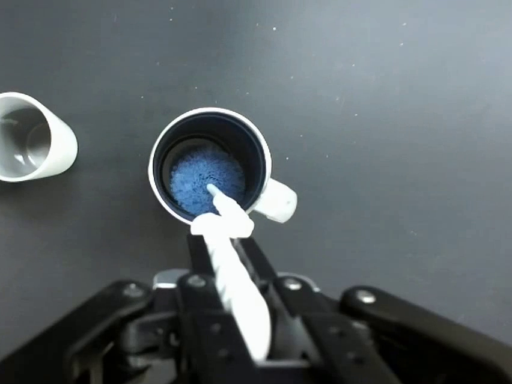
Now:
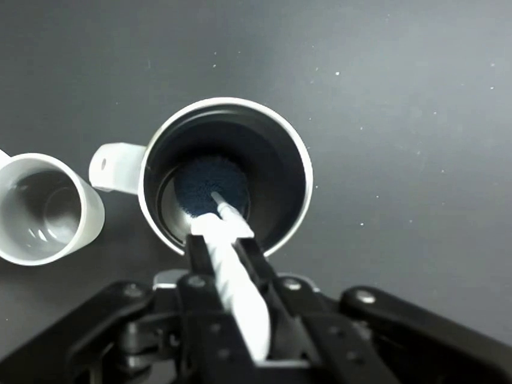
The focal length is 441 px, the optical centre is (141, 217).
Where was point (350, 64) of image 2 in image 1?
[286, 20]
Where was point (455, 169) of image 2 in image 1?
[367, 113]
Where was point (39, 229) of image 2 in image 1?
[22, 156]
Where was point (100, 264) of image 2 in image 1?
[73, 188]
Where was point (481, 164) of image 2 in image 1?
[388, 109]
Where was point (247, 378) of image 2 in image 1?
on the gripper
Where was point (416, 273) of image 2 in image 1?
[329, 198]
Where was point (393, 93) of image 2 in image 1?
[321, 46]
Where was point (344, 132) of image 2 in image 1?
[278, 80]
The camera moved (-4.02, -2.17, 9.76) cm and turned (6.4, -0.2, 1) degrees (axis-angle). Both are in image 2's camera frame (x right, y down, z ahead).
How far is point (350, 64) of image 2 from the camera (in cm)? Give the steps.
In image 1: (286, 20)
Lens distortion: small
Corrected for the turn = (286, 20) rotated by (-6.4, 0.2, -1) degrees = (279, 74)
Disparity in x = 279 - 350 = -71 px
Pixels from centre = 279 - 141 = 138 px
Depth = (focal length × move right - pixels from centre × move ahead) / disparity = (441 × (-4.02) - 138 × 9.76) / (-71) = (-1772.82 - 1346.88) / (-71) = -3119.7 / (-71) = 43.9 cm
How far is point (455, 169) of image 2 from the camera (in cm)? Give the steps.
In image 1: (367, 113)
Lens distortion: small
Corrected for the turn = (367, 113) rotated by (-6.4, 0.2, -1) degrees = (363, 160)
Disparity in x = 363 - 455 = -92 px
Pixels from centre = 363 - 141 = 222 px
Depth = (focal length × move right - pixels from centre × move ahead) / disparity = (441 × (-4.02) - 222 × 9.76) / (-92) = (-1772.82 - 2166.72) / (-92) = -3939.54 / (-92) = 42.8 cm
